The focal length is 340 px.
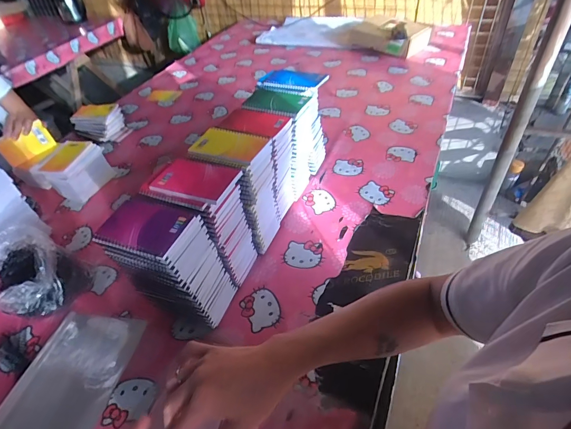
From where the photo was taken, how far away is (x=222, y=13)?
2.207 m

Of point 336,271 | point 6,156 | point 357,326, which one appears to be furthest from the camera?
point 6,156

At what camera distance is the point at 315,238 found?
2.546 feet

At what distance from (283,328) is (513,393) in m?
0.466

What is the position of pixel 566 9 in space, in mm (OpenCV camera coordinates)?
(931, -678, 1140)

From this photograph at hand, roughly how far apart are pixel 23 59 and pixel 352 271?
8.047 feet

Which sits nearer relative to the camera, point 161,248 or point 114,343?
point 161,248

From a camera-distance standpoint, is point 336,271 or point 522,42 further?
point 522,42

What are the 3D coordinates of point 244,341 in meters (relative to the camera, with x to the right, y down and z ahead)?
(-0.074, 0.230, 0.623)

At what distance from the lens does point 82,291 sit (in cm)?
71.4

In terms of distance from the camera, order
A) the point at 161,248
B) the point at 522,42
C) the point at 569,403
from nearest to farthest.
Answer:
1. the point at 569,403
2. the point at 161,248
3. the point at 522,42

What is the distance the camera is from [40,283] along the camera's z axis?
591 millimetres

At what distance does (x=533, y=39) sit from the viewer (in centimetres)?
203.2

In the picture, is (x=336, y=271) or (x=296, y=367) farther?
(x=336, y=271)

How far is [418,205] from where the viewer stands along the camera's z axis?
0.830m

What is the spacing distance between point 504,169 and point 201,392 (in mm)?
1696

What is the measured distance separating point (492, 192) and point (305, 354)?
164.5 cm

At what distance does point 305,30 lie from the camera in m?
1.812

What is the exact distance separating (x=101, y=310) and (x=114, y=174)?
0.470m

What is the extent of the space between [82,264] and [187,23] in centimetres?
205.7

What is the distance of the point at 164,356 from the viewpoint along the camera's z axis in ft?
2.006

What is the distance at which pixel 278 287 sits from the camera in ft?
2.279

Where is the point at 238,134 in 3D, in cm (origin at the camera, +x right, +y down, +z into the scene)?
(-8.9, -15.0, 64.8)
